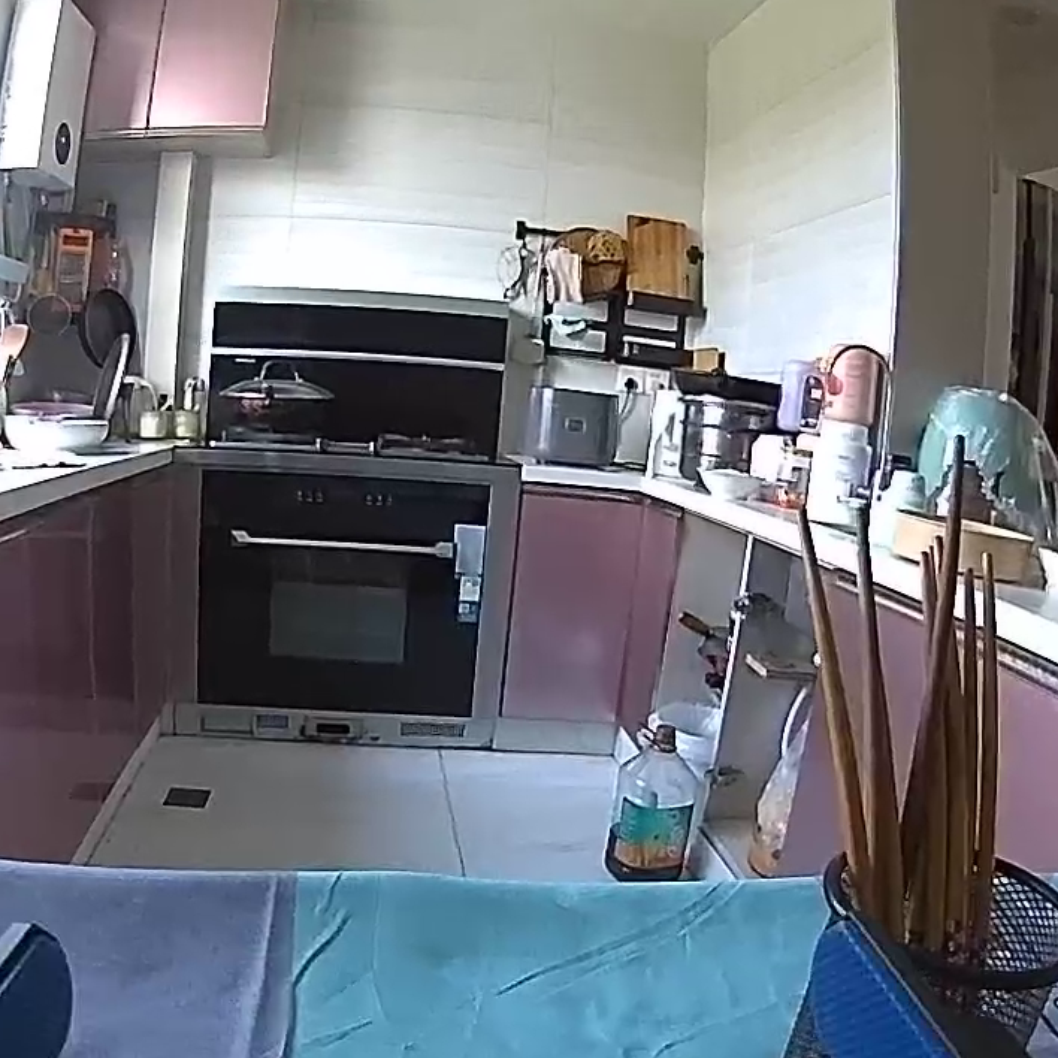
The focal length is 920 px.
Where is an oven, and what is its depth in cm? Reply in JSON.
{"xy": [351, 582], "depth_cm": 236.2}
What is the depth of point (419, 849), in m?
1.95
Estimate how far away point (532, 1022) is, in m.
0.33
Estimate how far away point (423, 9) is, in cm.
238.6
